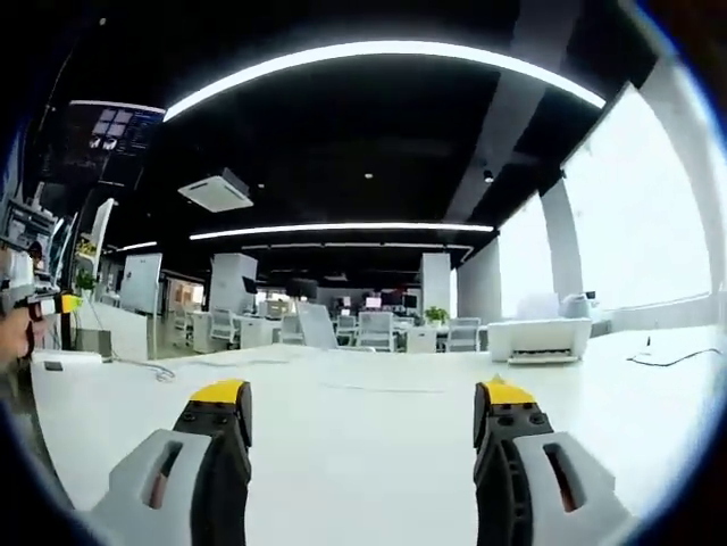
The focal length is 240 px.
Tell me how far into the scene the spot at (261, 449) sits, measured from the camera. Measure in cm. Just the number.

21.4

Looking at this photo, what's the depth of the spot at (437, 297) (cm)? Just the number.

552.3

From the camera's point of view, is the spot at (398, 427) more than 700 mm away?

No

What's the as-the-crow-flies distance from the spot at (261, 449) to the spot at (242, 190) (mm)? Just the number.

3526

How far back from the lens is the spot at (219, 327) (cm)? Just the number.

344.8

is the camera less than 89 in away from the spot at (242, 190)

No

